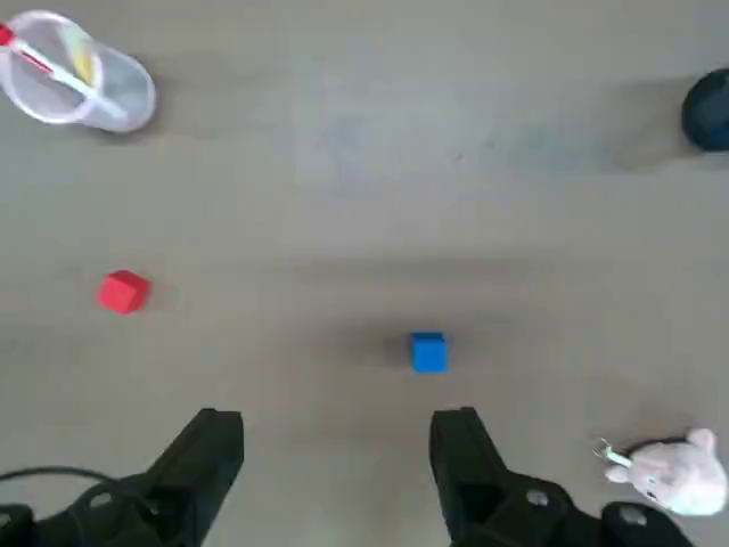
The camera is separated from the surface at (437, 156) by 467 millimeters.
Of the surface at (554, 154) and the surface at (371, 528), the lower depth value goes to the surface at (554, 154).
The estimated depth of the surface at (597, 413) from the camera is 518 millimeters.
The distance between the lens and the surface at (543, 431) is 526 millimeters.
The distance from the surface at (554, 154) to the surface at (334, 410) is 381 millimeters.
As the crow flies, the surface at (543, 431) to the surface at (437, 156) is 346 millimeters.
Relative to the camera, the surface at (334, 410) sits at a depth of 531 millimeters.
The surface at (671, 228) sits 472 millimeters from the camera.
